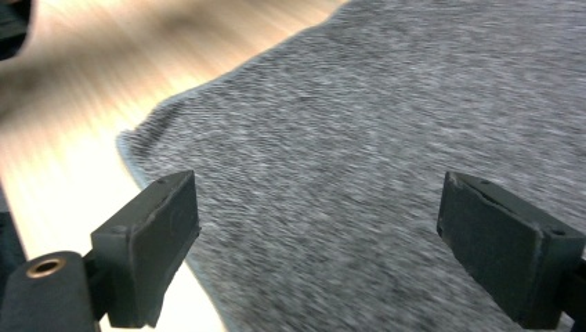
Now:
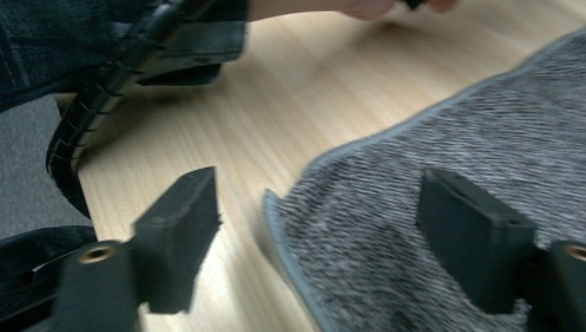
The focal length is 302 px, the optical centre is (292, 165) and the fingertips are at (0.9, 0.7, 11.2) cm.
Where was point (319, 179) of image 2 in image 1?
[159, 115]
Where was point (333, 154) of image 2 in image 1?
[175, 98]
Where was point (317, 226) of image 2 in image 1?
[158, 148]
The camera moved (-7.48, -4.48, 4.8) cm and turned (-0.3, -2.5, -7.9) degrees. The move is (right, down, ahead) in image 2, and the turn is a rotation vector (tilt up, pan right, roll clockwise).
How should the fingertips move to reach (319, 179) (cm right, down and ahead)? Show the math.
Match in image 1: (159, 115)
Lens distortion: small
With the camera's turn undone = (159, 115) rotated by (0.3, 2.5, 7.9) degrees = (182, 98)
Shift in x = 182 - 319 = -137 px
Pixels from centre = 182 - 292 = -110 px
Depth = (focal length × move right - pixels from centre × move ahead) / shift = (302 × (-7.48) - (-110) × 4.8) / (-137) = (-2258.96 - (-528)) / (-137) = -1730.96 / (-137) = 12.6 cm
Right of the camera = (x - centre x) × depth / focal length = (319 - 292) × 12.6 / 302 = 1.1 cm
Down from the camera = (y - centre y) × depth / focal length = (179 - 165) × 12.6 / 302 = 0.6 cm
From the fingertips = (right, down, depth) - fingertips = (1.1, 0.6, 12.6) - (0.9, 0.7, 11.2) = (0.2, -0.1, 1.4) cm
Between the fingers? maybe
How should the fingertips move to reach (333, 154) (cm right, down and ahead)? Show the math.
Match in image 1: (175, 98)
Lens distortion: small
With the camera's turn undone = (175, 98) rotated by (0.3, 2.5, 7.9) degrees = (200, 83)
Shift in x = 200 - 333 = -133 px
Pixels from centre = 200 - 292 = -92 px
Depth = (focal length × move right - pixels from centre × move ahead) / shift = (302 × (-7.48) - (-92) × 4.8) / (-133) = (-2258.96 - (-441.6)) / (-133) = -1817.36 / (-133) = 13.7 cm
Right of the camera = (x - centre x) × depth / focal length = (333 - 292) × 13.7 / 302 = 1.9 cm
Down from the camera = (y - centre y) × depth / focal length = (154 - 165) × 13.7 / 302 = -0.5 cm
From the fingertips = (right, down, depth) - fingertips = (1.9, -0.5, 13.7) - (0.9, 0.7, 11.2) = (1.0, -1.2, 2.5) cm
Between the fingers? no
